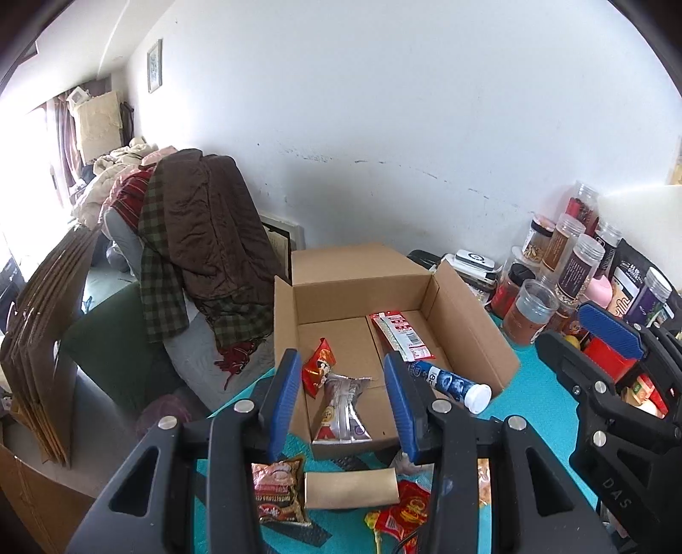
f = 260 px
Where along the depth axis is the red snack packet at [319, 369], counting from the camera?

About 32 centimetres.

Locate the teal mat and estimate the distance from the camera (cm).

[536, 409], 30 centimetres

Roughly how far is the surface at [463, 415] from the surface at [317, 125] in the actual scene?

About 77 centimetres.

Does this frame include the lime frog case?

No.

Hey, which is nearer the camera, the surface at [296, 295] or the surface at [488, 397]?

The surface at [488, 397].

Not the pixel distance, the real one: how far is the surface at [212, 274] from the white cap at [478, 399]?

About 72 centimetres.

